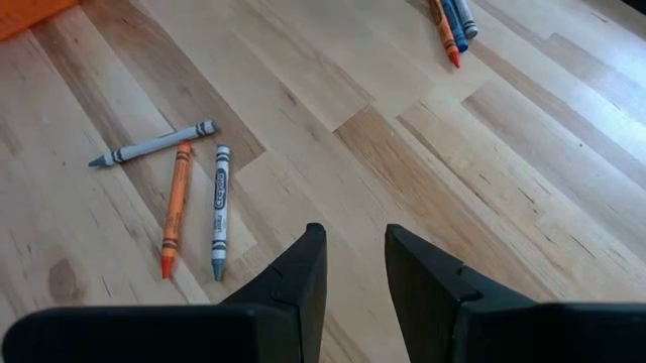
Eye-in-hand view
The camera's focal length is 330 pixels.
Would moving the orange crayon at (x=183, y=159) a bit to the left, as the camera sees it, bring it sideways closer to the grey crayon at (x=465, y=18)?
A) yes
B) no
B
To shrink the gap between the grey-white crayon at (x=205, y=127) and the grey crayon at (x=465, y=18), which way in the picture should the grey-white crayon at (x=205, y=127) be slid, left or right?
A) right
B) left
A
Treated as a south-up map, would the grey-white crayon at (x=205, y=127) lie to the north of the grey crayon at (x=465, y=18)?
A) yes
B) no
A
